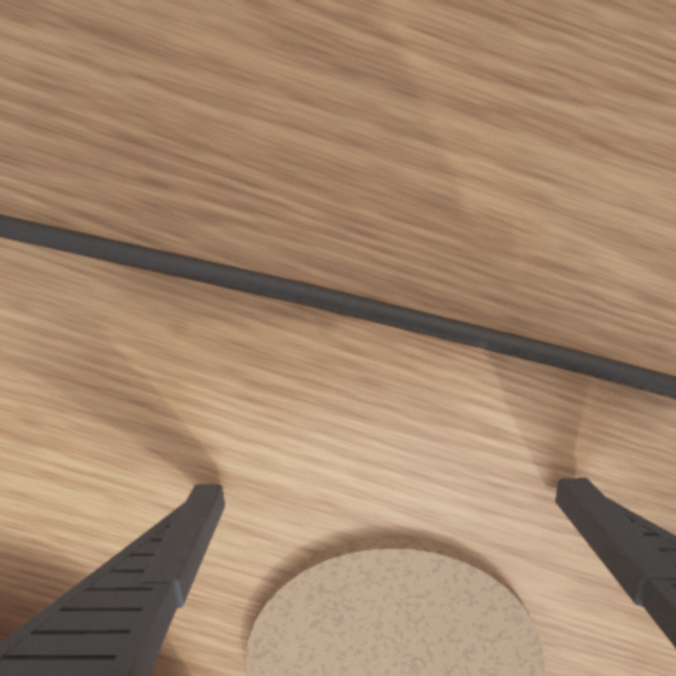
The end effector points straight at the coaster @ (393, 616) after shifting 3 mm right and 39 mm down.
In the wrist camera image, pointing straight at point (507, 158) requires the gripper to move up.
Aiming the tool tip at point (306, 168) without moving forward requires 21 mm left and 80 mm up.
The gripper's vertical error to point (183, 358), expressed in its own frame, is 35 mm up.
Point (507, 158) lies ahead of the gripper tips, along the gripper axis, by 9 mm.
